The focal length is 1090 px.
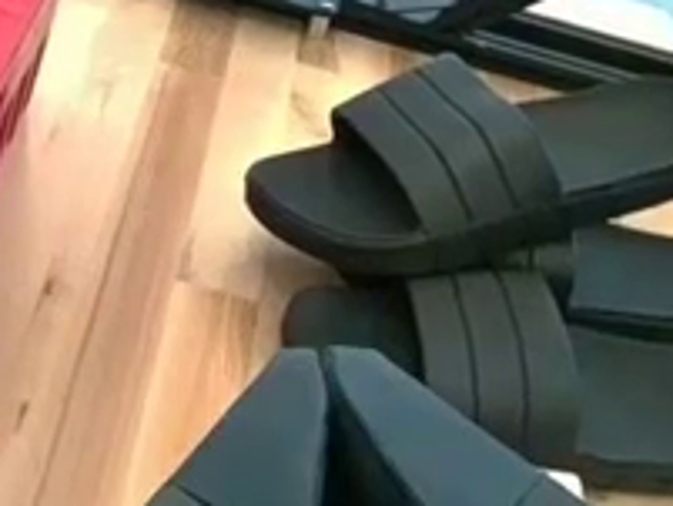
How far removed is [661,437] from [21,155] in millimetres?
358

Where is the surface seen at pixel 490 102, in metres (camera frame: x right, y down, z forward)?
(0.077, -0.078, 0.563)

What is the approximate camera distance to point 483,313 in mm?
518

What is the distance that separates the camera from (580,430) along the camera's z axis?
51.6 cm

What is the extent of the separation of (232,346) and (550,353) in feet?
0.487

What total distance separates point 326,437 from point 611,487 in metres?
0.469

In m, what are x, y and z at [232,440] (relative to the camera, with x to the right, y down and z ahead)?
(-0.008, 0.014, 0.081)

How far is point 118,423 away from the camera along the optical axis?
470mm

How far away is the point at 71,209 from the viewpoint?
56.2 centimetres

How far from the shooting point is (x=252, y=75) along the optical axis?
0.712m

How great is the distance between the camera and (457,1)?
793 mm

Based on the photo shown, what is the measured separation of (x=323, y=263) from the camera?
535mm

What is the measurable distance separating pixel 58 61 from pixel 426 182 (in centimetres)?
26.3

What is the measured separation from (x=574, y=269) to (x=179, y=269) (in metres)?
0.211

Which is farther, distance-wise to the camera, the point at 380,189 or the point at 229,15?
the point at 229,15

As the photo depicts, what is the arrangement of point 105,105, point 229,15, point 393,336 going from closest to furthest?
point 393,336 → point 105,105 → point 229,15

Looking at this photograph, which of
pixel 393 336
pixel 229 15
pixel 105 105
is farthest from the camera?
pixel 229 15

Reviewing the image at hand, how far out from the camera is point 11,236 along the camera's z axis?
0.532 meters

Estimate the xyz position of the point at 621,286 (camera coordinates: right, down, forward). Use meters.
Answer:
(0.150, 0.017, 0.598)

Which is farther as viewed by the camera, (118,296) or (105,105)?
(105,105)

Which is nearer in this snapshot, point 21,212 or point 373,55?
point 21,212

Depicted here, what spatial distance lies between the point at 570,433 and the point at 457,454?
0.428 meters

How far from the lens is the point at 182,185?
604 mm
